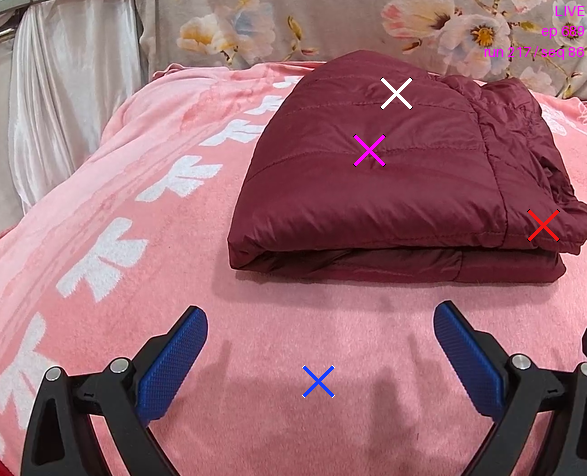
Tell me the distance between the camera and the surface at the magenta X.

6.3 in

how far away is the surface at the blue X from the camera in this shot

5.2 in

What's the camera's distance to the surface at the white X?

7.5 in

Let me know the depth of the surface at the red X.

4.2 in

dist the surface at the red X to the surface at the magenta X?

4.6 in

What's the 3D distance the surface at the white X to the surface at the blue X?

8.4 in

